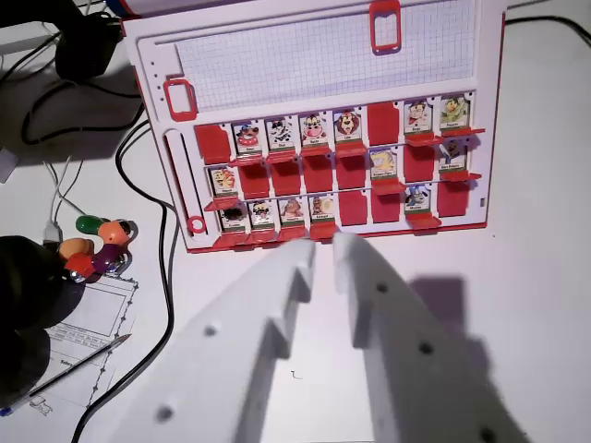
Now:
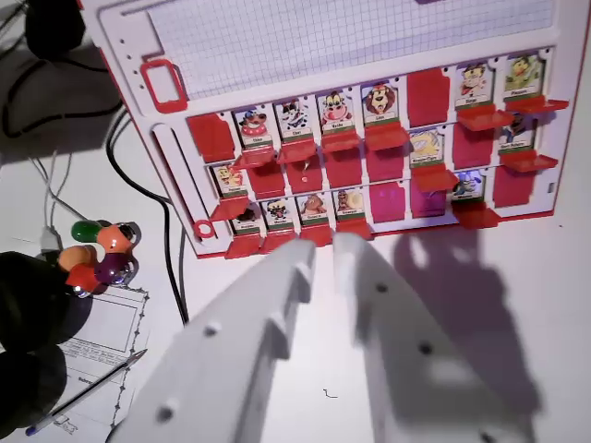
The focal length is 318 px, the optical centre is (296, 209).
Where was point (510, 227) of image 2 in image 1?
[452, 235]
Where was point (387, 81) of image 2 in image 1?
[353, 109]
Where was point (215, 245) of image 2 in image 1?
[205, 240]
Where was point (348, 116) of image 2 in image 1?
[323, 135]
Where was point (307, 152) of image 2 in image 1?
[290, 161]
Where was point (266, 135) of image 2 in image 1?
[257, 145]
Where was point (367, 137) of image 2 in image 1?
[337, 152]
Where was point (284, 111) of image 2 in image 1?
[273, 127]
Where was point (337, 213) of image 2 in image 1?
[312, 217]
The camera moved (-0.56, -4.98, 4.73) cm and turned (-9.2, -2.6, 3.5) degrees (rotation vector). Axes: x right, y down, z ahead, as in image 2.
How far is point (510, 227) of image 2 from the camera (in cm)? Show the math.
Match in image 1: (452, 235)
Lens distortion: small
Without the rotation = (452, 235) rotated by (9.2, 2.6, -3.5) degrees = (470, 174)
Shift in y = 174 - 227 = -53 px
Pixels from centre = 174 - 209 = -35 px
Depth = (focal length * move down - pixels from centre * move ahead) / shift = (318 * (-4.98) - (-35) * 4.73) / (-53) = (-1583.64 - (-165.55)) / (-53) = -1418.09 / (-53) = 26.8 cm
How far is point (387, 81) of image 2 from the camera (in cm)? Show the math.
Match in image 1: (353, 109)
Lens distortion: small
Without the rotation = (353, 109) rotated by (9.2, 2.6, -3.5) degrees = (364, 44)
Shift in y = 44 - 81 = -37 px
Pixels from centre = 44 - 209 = -165 px
Depth = (focal length * move down - pixels from centre * move ahead) / shift = (318 * (-4.98) - (-165) * 4.73) / (-37) = (-1583.64 - (-780.45)) / (-37) = -803.19 / (-37) = 21.7 cm
